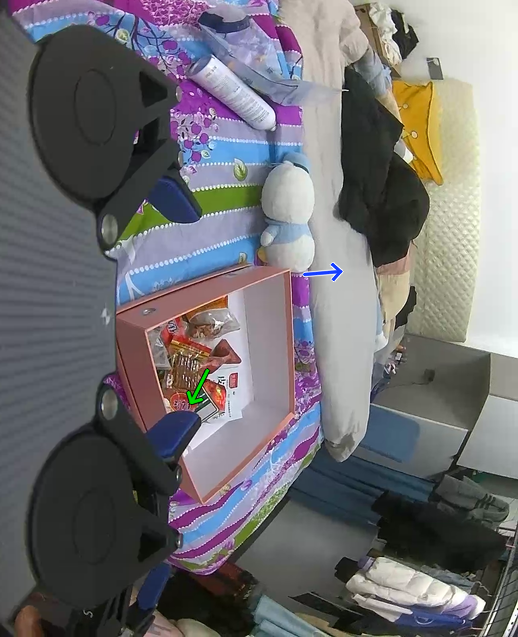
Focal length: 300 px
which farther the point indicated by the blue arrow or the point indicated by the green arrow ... the point indicated by the blue arrow
